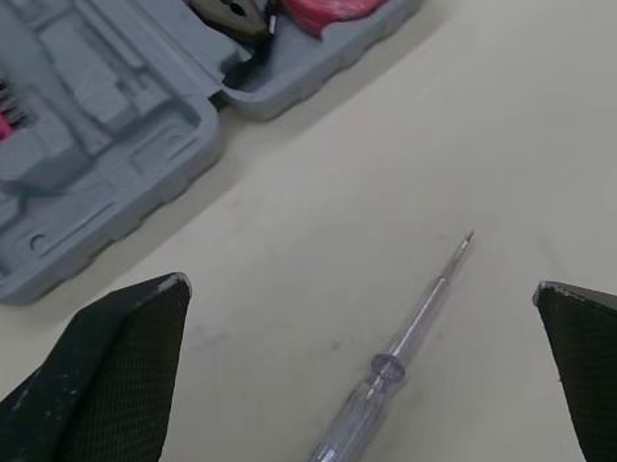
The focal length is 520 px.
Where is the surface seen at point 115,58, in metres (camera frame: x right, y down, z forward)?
(-0.087, -0.077, 0.237)

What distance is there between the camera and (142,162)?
225 mm

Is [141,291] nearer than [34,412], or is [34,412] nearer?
[34,412]

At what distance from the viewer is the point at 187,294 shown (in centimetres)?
10.0

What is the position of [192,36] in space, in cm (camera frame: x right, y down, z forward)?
(-5.2, -8.8, 23.7)

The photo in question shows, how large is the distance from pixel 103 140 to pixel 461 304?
0.167 m

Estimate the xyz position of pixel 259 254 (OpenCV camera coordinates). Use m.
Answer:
(-0.020, 0.010, 0.211)

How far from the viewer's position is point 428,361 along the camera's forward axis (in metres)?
0.190

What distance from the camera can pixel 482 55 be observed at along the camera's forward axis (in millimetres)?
238

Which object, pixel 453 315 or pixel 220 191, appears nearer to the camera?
pixel 453 315

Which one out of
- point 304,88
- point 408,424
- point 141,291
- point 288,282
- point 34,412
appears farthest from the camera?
point 304,88

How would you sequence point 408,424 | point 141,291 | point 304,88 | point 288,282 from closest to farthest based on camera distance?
point 141,291 < point 408,424 < point 288,282 < point 304,88

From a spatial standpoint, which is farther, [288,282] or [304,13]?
[304,13]

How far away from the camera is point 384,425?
0.183 m

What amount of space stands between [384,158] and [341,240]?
0.042 meters

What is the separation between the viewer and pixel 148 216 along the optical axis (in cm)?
22.1

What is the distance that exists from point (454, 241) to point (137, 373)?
0.158m

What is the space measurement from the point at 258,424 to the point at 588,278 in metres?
0.140

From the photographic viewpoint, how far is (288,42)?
0.248 metres

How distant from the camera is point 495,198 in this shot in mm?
212

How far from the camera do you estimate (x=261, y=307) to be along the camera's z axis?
0.667 feet

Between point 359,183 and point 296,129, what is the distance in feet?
0.126

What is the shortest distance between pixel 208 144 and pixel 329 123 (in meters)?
0.055
